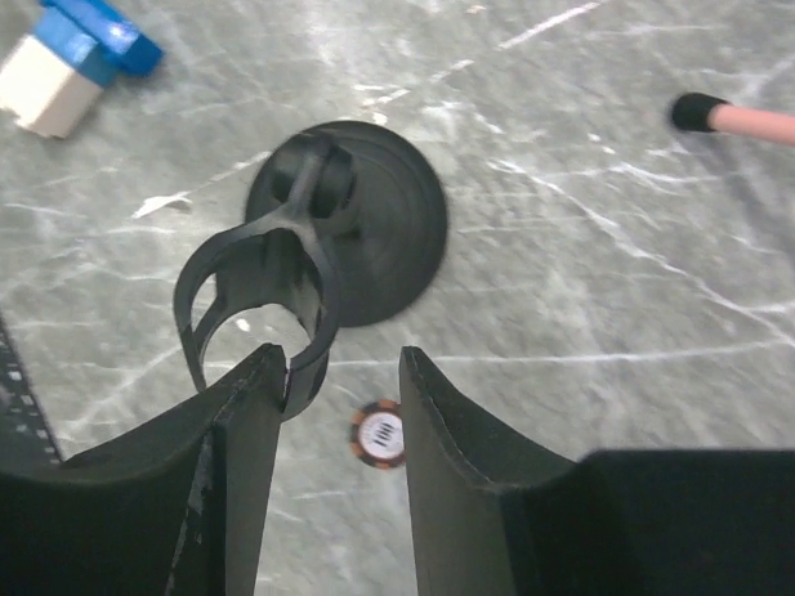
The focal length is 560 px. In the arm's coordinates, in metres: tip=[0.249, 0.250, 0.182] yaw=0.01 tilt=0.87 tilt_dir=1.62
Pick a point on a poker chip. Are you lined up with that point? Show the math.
Poker chip: pixel (375, 425)
Going straight down, the gripper lands at: (368, 316)
Error right in the picture ≈ 0.003 m
Error up in the picture ≈ -0.063 m
Picture right, in the arm's axes = (cos(yaw), sin(yaw)) = (cos(0.01), sin(0.01)) = (1.000, 0.010)
Picture up, in the arm's axes = (-sin(yaw), cos(yaw)) = (-0.010, 1.000)
Move = error right · picture right + error up · picture up = 0.003 · (1.000, 0.010) + (-0.063) · (-0.010, 1.000) = (0.004, -0.063) m
Target = tip + move = (0.249, 0.250) + (0.004, -0.063) = (0.253, 0.187) m
Length of the move = √(0.004² + (-0.063)²) = 0.063 m
Lined up (within 0.02 m)? 0.063 ≥ 0.02, so no
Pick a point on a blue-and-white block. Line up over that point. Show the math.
Blue-and-white block: pixel (86, 45)
Going straight down, the gripper lands at: (368, 316)
Error right in the picture ≈ -0.148 m
Error up in the picture ≈ 0.145 m
Picture right, in the arm's axes = (cos(yaw), sin(yaw)) = (cos(0.01), sin(0.01)) = (1.000, 0.010)
Picture up, in the arm's axes = (-sin(yaw), cos(yaw)) = (-0.010, 1.000)
Move = error right · picture right + error up · picture up = -0.148 · (1.000, 0.010) + 0.145 · (-0.010, 1.000) = (-0.149, 0.144) m
Target = tip + move = (0.249, 0.250) + (-0.149, 0.144) = (0.100, 0.394) m
Length of the move = √((-0.149)² + 0.144²) = 0.207 m
Lined up before the move (within 0.02 m)? 0.207 ≥ 0.02, so no
